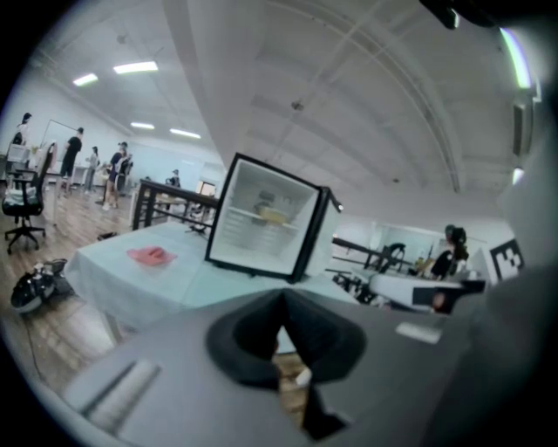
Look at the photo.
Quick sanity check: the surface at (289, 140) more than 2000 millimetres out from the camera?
Yes
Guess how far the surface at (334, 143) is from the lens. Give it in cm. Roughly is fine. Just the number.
298
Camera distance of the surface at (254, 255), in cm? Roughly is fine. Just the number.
65
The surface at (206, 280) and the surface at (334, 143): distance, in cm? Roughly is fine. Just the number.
384
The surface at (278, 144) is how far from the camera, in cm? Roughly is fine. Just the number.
358
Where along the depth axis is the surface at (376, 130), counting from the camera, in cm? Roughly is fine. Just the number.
208
